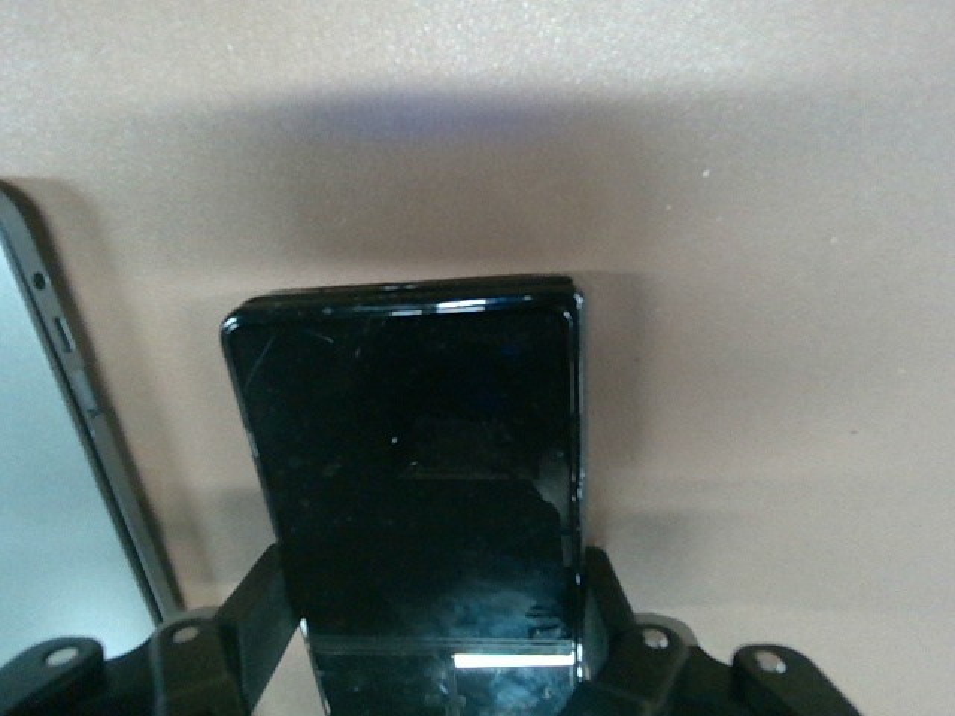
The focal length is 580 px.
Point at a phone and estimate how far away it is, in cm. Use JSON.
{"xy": [412, 410], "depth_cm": 11.9}
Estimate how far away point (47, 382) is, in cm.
12.8
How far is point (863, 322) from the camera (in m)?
0.116
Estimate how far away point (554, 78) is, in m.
0.103
